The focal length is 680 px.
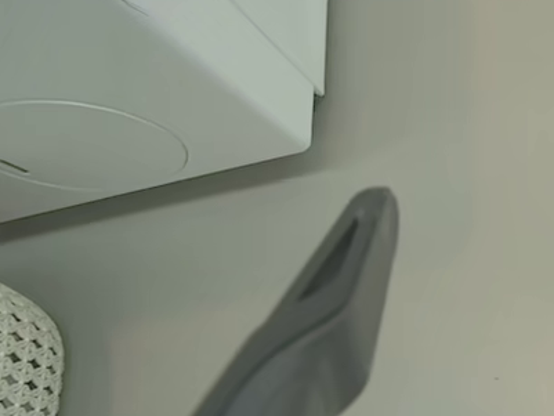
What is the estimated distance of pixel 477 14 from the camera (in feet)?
1.552

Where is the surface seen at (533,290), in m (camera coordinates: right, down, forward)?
(0.140, 0.048, 0.364)

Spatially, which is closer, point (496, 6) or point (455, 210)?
point (455, 210)

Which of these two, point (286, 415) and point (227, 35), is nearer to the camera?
point (286, 415)

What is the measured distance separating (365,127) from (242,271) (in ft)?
0.417

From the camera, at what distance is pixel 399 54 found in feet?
1.624

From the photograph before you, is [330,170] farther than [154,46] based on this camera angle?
Yes

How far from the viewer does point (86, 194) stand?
0.517 meters

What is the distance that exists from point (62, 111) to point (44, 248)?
0.632 ft

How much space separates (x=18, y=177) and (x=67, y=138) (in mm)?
65

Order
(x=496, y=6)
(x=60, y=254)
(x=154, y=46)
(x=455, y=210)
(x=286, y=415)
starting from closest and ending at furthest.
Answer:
(x=286, y=415) → (x=154, y=46) → (x=455, y=210) → (x=496, y=6) → (x=60, y=254)

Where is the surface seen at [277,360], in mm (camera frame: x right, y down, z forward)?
(0, 18, 84)

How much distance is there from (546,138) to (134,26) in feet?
0.768

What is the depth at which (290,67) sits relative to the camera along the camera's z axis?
0.450m

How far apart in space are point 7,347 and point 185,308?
0.099 m

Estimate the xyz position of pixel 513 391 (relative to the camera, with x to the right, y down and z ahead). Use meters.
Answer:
(0.122, 0.100, 0.348)

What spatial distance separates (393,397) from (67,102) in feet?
0.774

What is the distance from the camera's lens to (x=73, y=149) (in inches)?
17.99

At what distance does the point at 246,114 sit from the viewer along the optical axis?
1.358 feet

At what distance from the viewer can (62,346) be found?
52.8 cm

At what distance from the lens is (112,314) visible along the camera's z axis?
1.715 feet

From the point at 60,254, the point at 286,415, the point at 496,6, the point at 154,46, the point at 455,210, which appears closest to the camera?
the point at 286,415

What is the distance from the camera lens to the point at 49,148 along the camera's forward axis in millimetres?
459
